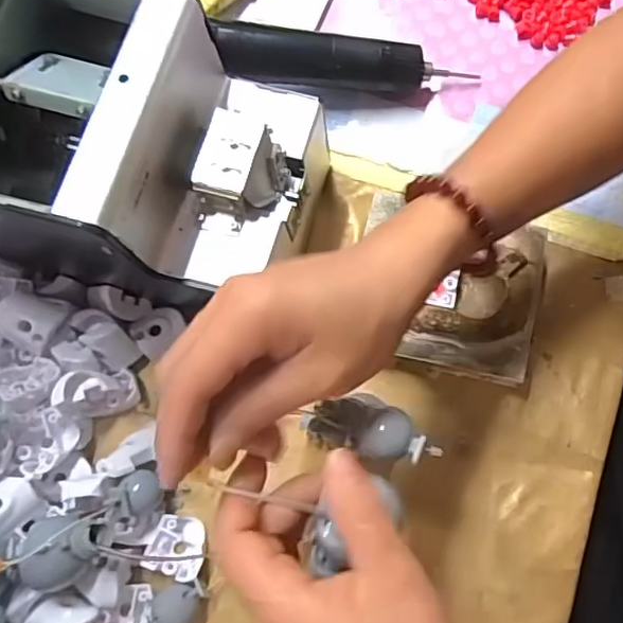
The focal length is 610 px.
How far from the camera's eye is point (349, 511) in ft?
0.75

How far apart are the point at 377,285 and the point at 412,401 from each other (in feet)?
0.54

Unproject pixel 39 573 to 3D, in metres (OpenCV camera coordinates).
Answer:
(-0.132, 0.133, 0.343)

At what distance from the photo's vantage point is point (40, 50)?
33.8 cm

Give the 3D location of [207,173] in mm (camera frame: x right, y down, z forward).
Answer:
(-49, -71, 327)

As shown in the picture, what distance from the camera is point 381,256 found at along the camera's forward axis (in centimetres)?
24.6

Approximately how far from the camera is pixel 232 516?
0.24 m

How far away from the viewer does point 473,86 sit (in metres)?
0.44

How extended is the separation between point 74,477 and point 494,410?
9.94 inches

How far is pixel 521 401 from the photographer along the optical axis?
1.229 ft

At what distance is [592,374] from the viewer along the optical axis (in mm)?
372

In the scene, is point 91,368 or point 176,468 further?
point 91,368

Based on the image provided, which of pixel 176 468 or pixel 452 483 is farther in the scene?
pixel 452 483

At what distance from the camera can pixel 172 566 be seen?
14.66 inches

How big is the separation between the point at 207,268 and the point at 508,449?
0.689 feet

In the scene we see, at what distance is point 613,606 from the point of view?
380 millimetres

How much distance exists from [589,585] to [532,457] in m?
0.11

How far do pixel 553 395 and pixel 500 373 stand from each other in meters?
0.05

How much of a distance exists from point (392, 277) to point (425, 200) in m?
0.04

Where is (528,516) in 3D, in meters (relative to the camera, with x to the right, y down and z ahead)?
(0.135, 0.125, 0.357)
